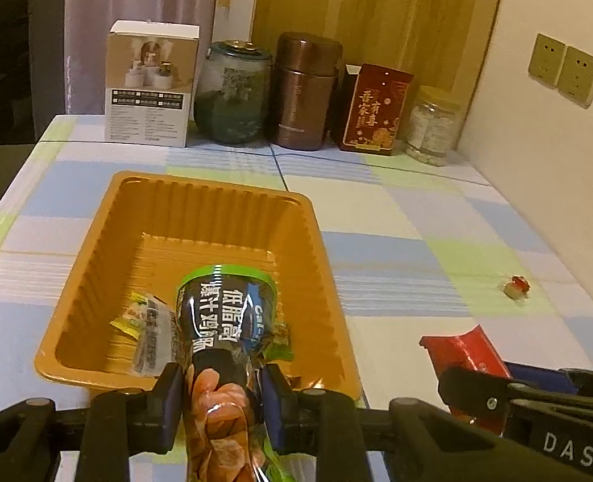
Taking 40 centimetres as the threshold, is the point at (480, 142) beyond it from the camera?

yes

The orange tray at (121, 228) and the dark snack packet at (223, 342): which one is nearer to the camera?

dark snack packet

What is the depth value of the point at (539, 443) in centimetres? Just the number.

11.6

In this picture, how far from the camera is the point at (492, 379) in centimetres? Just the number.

16.5

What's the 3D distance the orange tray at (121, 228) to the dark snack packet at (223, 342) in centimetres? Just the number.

27.6

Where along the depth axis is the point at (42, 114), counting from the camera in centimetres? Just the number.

76.5

